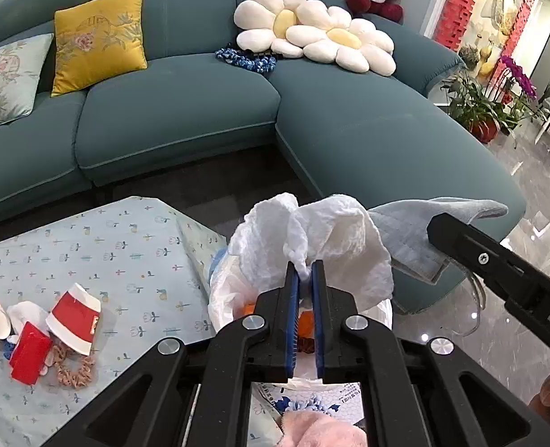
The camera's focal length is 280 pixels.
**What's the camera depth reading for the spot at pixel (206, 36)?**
~40.1 inches.

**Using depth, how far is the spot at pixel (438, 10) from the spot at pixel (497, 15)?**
~33.4 inches.

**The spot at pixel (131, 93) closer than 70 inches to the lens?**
Yes.

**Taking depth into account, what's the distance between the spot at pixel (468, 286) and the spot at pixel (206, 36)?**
~63.6 inches.

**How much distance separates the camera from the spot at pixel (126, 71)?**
~33.0 inches.

